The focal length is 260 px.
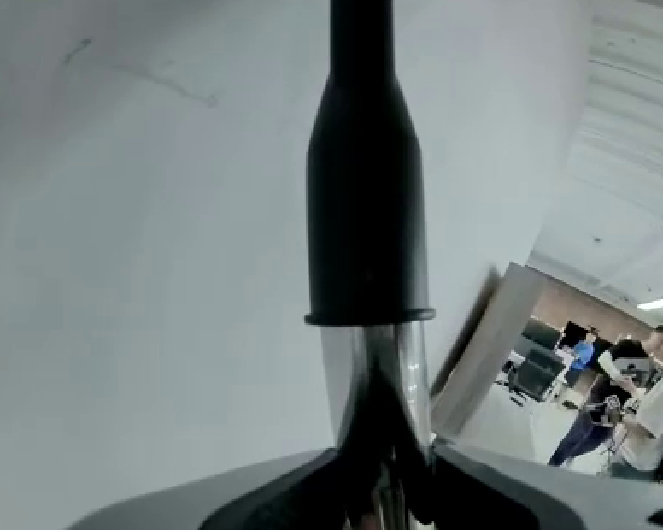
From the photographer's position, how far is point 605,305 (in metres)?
3.640

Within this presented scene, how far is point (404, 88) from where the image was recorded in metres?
0.246

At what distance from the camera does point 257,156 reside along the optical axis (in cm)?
18.5

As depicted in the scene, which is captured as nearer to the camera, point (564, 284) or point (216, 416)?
point (216, 416)

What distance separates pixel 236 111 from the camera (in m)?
0.165

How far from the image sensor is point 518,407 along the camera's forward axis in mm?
1117

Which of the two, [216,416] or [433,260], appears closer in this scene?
[216,416]

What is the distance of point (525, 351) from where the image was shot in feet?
8.242

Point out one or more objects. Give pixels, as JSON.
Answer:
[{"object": "shiny metal wand", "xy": [395, 406]}]

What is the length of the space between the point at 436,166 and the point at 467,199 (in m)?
0.146

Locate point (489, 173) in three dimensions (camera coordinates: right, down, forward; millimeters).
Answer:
(305, -200, 462)

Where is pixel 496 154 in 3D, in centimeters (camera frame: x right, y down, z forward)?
(31.6, -24.0, 45.4)

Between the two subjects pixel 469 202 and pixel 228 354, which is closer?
pixel 228 354

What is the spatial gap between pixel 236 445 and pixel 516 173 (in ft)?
2.731

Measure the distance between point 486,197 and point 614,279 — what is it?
5.907 meters

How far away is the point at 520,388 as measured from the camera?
2.405m

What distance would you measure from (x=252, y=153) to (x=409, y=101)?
0.181m

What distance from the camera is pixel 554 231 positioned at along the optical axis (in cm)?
343.4
